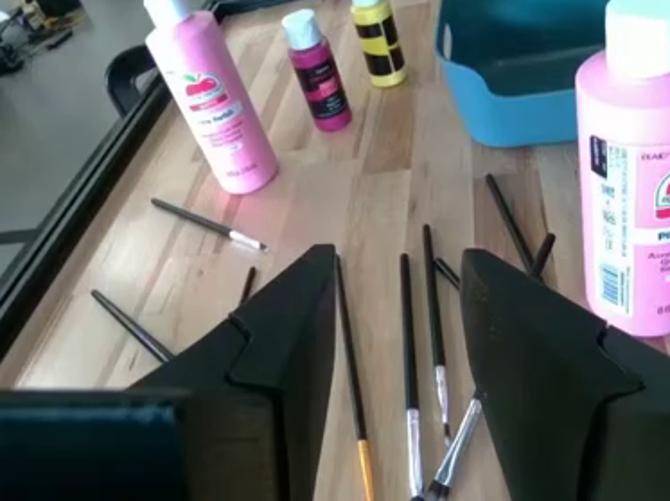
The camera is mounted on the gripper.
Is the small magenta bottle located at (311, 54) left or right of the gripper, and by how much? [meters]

left: 0.04 meters

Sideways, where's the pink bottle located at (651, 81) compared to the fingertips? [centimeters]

right: 10 centimeters

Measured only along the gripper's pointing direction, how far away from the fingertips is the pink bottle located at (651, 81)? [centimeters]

about 11 centimeters

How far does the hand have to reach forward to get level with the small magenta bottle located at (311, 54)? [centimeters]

about 36 centimeters

